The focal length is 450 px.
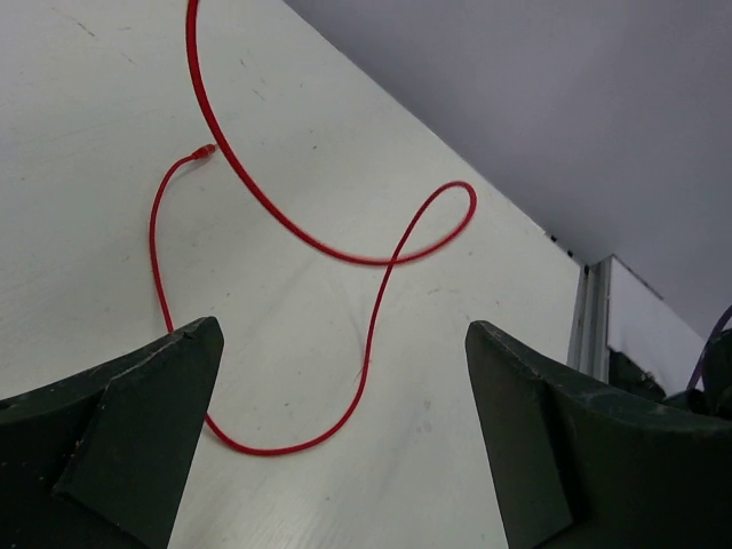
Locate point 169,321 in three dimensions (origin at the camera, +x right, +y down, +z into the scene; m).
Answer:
(-0.098, 0.023, 0.235)

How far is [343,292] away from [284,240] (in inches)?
2.15

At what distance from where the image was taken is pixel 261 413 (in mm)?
234

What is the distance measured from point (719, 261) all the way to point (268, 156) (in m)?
0.563

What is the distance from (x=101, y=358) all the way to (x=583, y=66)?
0.553m

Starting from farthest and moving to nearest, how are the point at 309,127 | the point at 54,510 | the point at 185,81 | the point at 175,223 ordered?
the point at 309,127
the point at 185,81
the point at 175,223
the point at 54,510

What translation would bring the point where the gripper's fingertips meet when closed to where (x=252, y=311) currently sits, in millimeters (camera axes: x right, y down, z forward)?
(-57, 3, 117)

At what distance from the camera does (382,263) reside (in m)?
0.354

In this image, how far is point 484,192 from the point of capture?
0.520m

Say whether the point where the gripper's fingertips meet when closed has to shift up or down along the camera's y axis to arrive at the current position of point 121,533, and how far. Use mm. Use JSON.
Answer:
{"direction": "down", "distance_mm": 36}

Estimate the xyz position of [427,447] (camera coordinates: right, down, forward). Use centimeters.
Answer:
(4.3, 10.4, 27.6)

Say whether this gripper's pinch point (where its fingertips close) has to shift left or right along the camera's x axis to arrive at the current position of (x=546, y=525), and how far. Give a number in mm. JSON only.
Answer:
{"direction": "right", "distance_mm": 42}

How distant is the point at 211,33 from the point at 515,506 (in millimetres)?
451

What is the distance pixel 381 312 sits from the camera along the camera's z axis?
12.66 inches

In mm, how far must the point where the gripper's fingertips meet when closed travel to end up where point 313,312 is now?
142

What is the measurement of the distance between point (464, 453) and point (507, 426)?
0.652 ft

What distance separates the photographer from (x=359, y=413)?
0.871ft

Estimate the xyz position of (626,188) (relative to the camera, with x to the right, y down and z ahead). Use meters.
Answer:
(0.333, -0.112, 0.551)

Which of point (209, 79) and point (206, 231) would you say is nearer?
point (206, 231)

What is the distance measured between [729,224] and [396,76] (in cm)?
44.4

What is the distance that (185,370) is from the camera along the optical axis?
4.88 inches

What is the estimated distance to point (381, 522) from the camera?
234 mm

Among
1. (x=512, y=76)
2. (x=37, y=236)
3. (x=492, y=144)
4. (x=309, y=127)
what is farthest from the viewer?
(x=492, y=144)

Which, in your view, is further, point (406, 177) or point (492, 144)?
point (492, 144)

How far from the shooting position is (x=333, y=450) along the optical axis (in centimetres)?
24.4

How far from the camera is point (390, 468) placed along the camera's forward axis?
0.255 meters

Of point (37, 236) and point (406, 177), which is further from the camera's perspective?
point (406, 177)
